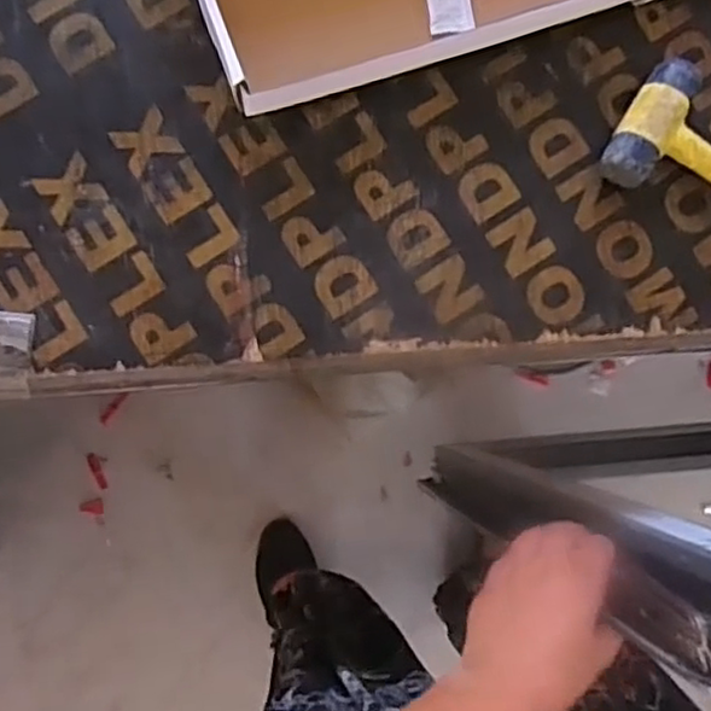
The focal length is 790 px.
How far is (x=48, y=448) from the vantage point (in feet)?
3.941

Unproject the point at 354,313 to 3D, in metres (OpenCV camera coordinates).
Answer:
(-0.001, -0.025, 0.469)

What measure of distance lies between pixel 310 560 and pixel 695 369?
2.431 ft

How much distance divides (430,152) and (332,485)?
0.861m

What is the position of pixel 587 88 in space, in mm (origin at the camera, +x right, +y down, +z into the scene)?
(141, -163, 488)

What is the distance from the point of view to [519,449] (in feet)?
3.560

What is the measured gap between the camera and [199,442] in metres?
1.254

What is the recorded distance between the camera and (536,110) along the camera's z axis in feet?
1.586

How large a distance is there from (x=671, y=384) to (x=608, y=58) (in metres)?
1.012

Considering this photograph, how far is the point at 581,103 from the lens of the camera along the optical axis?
0.488 metres

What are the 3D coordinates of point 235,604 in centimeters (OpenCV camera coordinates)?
(-18.8, 38.8, 122.5)

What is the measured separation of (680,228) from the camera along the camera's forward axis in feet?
1.648

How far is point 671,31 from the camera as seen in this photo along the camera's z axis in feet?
1.664

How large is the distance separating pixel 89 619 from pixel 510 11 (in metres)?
1.059

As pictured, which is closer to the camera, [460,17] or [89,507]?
[460,17]

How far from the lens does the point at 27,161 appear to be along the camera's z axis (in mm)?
447

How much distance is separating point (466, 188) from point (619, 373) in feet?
3.195

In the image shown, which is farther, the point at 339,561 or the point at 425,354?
the point at 339,561

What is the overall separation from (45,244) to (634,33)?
38.6cm

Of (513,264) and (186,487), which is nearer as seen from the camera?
(513,264)

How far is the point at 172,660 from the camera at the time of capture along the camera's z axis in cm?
120.7
